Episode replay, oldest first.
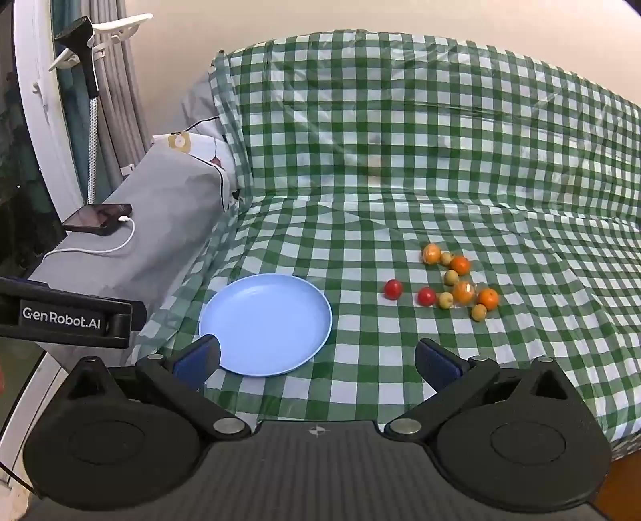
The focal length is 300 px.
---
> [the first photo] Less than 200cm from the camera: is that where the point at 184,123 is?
yes
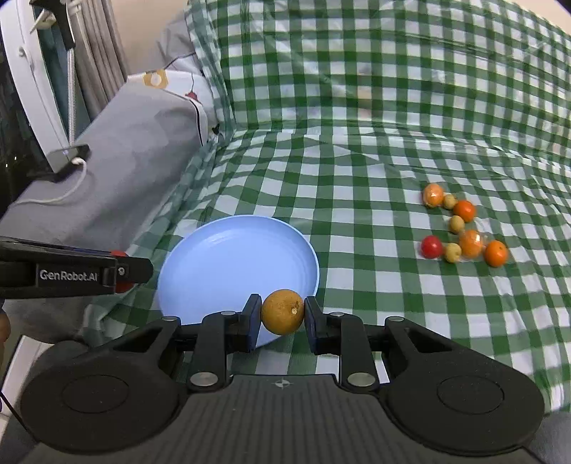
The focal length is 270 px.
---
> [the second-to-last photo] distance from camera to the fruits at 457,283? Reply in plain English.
Roughly 46.8cm from the viewpoint.
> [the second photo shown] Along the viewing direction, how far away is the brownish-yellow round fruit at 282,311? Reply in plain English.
Close to 13.1cm.
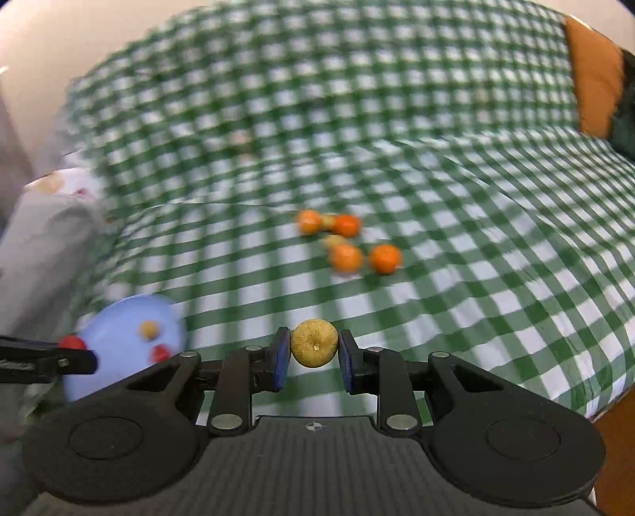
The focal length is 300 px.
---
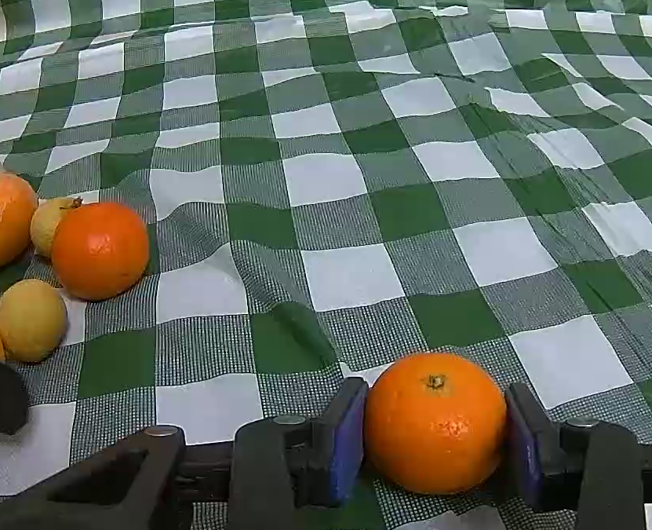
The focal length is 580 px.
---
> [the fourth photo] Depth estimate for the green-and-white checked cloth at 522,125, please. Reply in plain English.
Estimated at 28.5cm.
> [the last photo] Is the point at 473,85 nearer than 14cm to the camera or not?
no
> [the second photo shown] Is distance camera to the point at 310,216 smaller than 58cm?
yes
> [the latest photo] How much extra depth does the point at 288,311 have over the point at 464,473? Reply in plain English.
7.9cm behind.
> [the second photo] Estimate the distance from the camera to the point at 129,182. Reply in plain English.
Roughly 36.3cm from the viewpoint.
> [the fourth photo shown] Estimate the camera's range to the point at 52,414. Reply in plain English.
Its depth is about 16.8cm.
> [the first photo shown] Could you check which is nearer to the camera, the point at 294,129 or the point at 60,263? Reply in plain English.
The point at 60,263 is closer.
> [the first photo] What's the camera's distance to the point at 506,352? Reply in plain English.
About 37.9cm.
